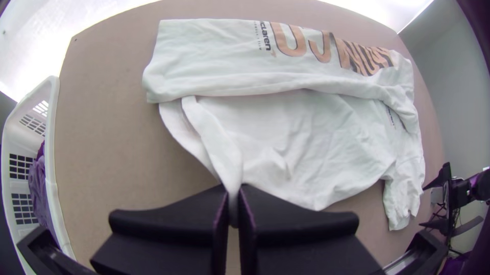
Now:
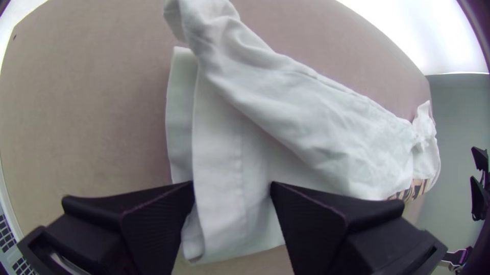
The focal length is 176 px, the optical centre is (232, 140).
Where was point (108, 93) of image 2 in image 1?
[140, 43]
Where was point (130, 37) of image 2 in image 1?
[148, 27]
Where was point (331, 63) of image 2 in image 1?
[243, 16]
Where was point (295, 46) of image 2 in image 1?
[219, 15]
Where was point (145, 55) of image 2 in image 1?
[155, 30]
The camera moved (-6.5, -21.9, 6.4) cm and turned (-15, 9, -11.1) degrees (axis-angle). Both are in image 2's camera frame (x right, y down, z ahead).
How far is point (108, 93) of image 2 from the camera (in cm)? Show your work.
In image 1: (140, 43)
Lens distortion: too large to triangulate
Estimated depth ≈ 9.5 cm
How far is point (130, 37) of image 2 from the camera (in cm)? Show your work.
In image 1: (148, 27)
Lens distortion: too large to triangulate
Estimated depth ≈ 9.4 cm
